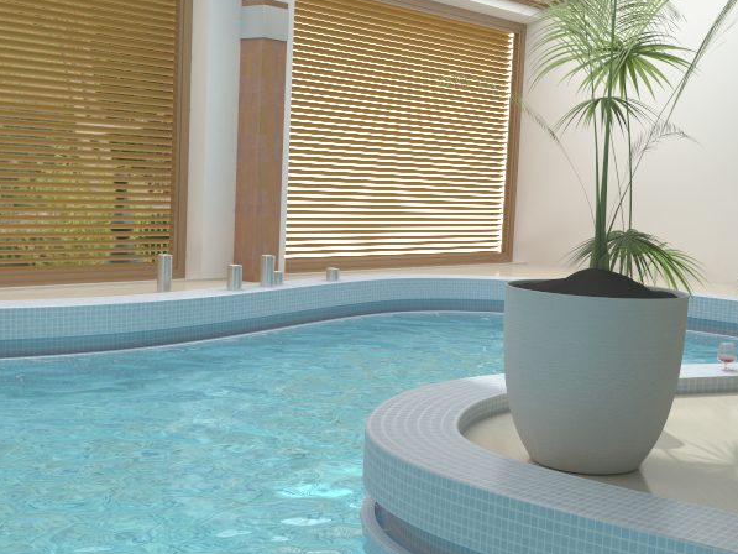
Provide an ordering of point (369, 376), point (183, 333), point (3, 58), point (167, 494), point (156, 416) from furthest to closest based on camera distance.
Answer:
point (3, 58), point (183, 333), point (369, 376), point (156, 416), point (167, 494)

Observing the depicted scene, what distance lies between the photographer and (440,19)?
12997 mm

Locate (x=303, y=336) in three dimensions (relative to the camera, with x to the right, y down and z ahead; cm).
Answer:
(-51, 47, 857)

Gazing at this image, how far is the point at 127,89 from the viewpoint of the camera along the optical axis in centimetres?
971

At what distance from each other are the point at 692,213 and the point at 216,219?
564cm

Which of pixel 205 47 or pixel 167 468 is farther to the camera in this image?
pixel 205 47

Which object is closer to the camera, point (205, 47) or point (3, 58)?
point (3, 58)

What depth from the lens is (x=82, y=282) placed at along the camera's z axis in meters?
9.26

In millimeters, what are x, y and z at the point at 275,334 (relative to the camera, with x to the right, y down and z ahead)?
(-738, 453, 8629)

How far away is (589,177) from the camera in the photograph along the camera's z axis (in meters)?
13.3

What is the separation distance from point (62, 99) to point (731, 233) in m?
7.29

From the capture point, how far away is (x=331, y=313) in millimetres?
9716

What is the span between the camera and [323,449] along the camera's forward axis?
16.6 feet

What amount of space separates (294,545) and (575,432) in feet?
3.41

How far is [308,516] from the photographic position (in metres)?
4.07

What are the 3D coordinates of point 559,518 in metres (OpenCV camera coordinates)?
(0.55, 0.70, 3.16)

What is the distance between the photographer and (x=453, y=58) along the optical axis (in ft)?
43.5

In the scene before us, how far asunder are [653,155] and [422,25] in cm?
308

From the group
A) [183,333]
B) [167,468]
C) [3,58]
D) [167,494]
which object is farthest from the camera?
[3,58]

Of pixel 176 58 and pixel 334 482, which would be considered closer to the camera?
pixel 334 482

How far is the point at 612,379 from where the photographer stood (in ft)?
12.1

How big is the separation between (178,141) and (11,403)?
456 centimetres

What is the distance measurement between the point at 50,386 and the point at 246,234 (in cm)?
403
